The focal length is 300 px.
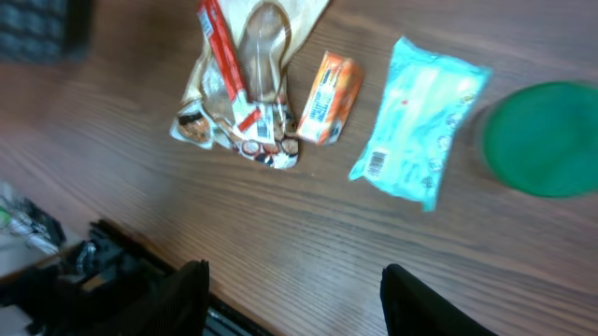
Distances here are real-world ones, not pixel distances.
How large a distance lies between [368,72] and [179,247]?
0.335m

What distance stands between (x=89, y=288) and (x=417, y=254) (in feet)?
1.148

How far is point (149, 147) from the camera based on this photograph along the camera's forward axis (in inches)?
16.58

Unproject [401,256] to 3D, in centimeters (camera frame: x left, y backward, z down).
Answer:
(-10.1, -28.9, 8.6)

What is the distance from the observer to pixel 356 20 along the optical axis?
0.282 m

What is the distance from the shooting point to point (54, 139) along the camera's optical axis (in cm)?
52.2

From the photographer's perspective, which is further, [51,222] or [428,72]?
[51,222]

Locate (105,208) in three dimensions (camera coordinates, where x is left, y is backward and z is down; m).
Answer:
(0.308, -0.484, 0.067)

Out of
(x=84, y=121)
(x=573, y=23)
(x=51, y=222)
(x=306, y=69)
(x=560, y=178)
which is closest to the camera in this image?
(x=560, y=178)

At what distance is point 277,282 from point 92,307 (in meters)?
0.200

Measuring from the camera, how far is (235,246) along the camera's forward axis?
37.7 cm

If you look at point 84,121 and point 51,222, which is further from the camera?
point 51,222

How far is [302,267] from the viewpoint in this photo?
0.339 m

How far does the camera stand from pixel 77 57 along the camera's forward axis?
1.519ft

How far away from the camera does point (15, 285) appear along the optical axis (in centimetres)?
30.6

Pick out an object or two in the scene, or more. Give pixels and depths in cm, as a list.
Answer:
- teal packet [421, 121]: 24.7 cm
- orange pack [329, 98]: 24.9 cm
- green-lidded jar [544, 140]: 16.9 cm
- bag [249, 76]: 31.1 cm

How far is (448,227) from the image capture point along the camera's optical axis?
0.269 m

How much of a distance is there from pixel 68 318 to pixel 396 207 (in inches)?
13.51
